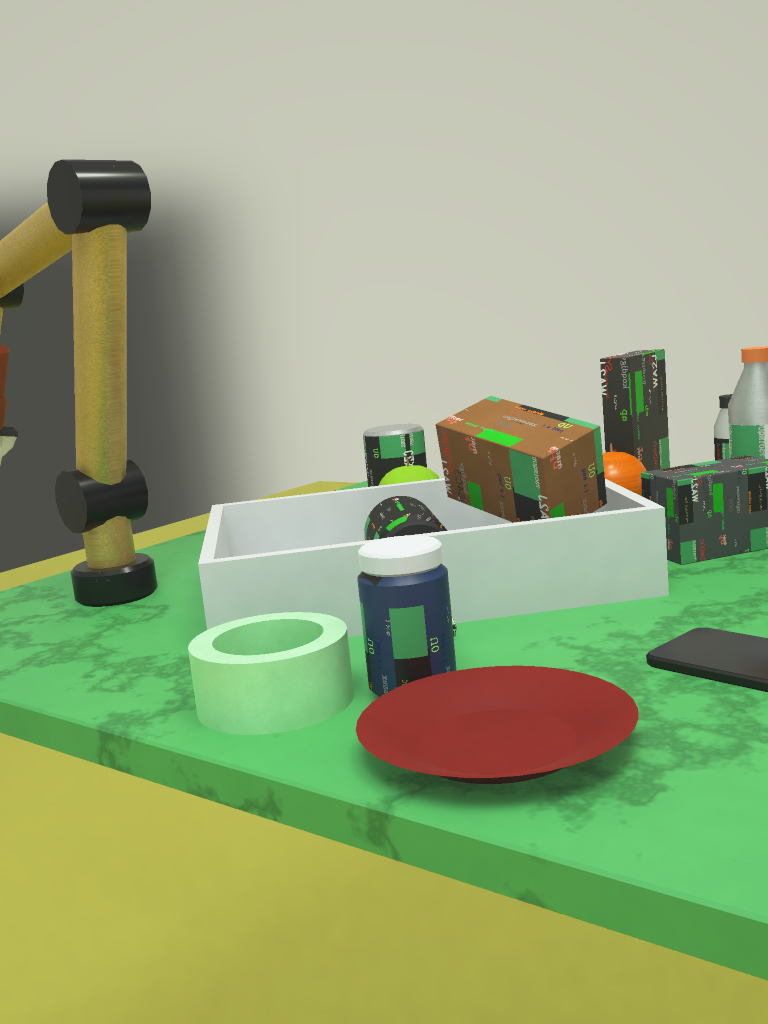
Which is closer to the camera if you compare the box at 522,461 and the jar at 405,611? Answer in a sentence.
I'd say the jar.
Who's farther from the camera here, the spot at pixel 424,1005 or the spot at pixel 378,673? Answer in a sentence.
The spot at pixel 424,1005 is further.
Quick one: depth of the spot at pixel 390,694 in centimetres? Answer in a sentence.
Its depth is about 67 centimeters.
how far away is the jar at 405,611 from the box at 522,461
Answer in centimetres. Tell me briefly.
Around 25 centimeters.
